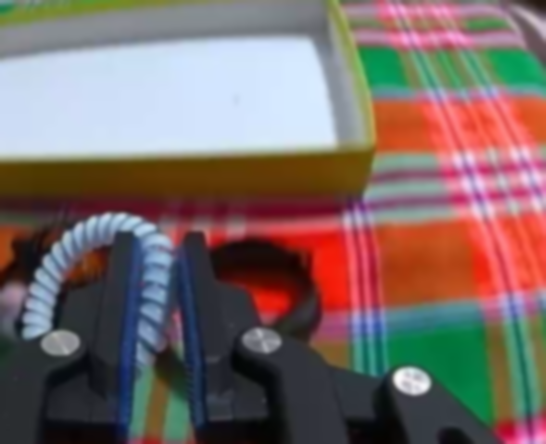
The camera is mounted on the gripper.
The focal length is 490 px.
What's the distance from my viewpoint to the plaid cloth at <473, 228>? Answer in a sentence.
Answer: The depth is 8.5 inches.
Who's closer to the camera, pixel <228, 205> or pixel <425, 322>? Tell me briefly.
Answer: Closer: pixel <425, 322>
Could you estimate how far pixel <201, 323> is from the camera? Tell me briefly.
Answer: Around 3.3 inches.
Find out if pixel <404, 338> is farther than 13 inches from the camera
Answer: No.
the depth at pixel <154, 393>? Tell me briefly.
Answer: Looks like 6.9 inches.
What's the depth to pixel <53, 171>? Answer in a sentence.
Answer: The camera is 8.2 inches from pixel <53, 171>.
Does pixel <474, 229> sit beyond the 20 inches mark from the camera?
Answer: No.
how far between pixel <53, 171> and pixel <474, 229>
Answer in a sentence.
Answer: I'd say 7.8 inches.
